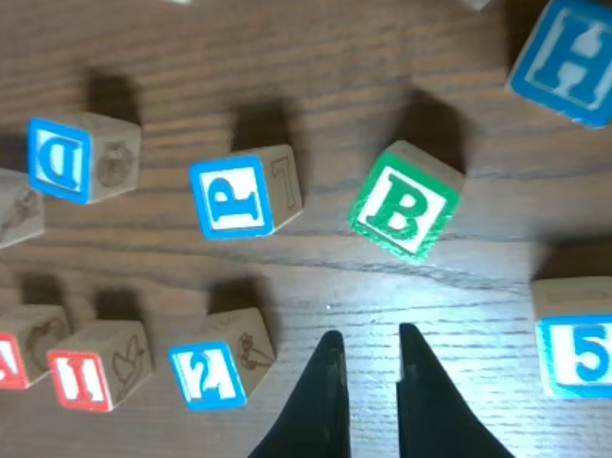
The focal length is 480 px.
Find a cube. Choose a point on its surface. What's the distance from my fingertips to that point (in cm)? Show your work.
Where the fingertips would meet: at (356, 367), depth ≈ 9.5 cm
Cube: at (410, 195), depth ≈ 15.8 cm
Forward = object depth - fingertip depth = 15.8 - 9.5 = 6.3 cm
Right of the fingertips ≈ 1.7 cm
Down from the fingertips ≈ -3.3 cm
Distance = √(forward² + right² + down²) = √(6.3² + 1.7² + (-3.3)²) = 7.3 cm
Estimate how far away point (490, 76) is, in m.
0.172
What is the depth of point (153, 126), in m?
0.212
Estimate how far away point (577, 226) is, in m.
0.176
